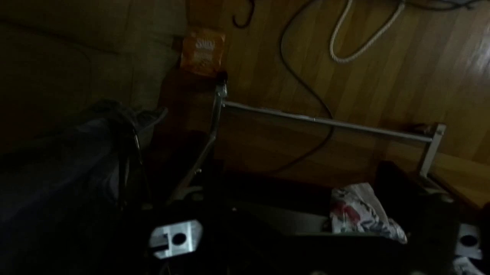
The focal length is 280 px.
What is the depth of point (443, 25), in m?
0.874
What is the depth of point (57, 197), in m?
0.287
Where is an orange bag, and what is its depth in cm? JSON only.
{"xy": [203, 45], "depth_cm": 89.3}
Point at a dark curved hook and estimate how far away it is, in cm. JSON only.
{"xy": [244, 26], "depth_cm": 89.1}
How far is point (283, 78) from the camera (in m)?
0.934
